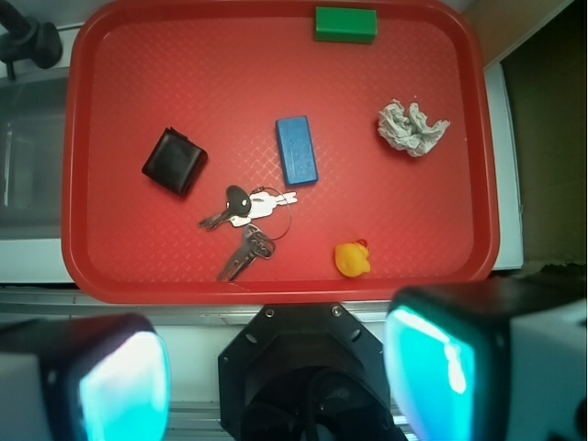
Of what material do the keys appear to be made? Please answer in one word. Metal
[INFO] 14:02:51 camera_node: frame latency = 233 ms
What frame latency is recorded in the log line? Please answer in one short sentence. The recorded frame latency is 233 ms.
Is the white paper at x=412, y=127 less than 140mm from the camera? No
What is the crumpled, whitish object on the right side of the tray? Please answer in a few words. A crumpled piece of paper
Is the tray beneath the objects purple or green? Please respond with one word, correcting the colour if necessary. Red
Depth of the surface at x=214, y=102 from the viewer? 292mm
